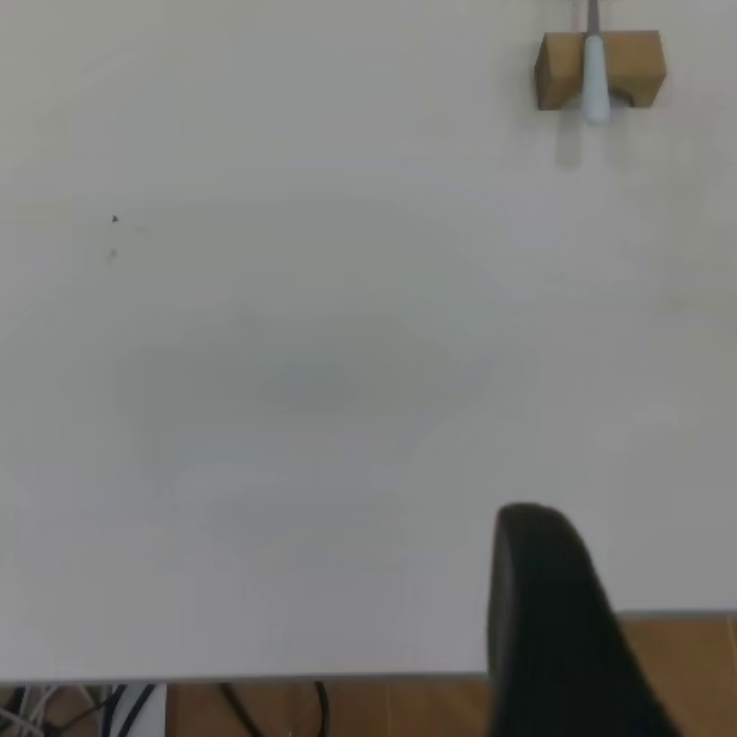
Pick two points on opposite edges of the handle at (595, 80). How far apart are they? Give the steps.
Real size ≈ 4.9 cm
Edge pixels: (595, 36), (595, 125)
Size in pixels = 125 − 36 = 89 px
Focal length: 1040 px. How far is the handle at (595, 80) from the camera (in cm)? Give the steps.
Distance from the camera = focal length × real size ÷ size in pixels = 1040 × 4.9 ÷ 89 = 57.3 cm
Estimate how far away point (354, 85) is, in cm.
59.1
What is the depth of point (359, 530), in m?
0.484
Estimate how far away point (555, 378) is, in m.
0.513
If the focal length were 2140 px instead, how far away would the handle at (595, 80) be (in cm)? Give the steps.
Distance from the camera = focal length × real size ÷ size in pixels = 2140 × 4.9 ÷ 89 = 117.8 cm
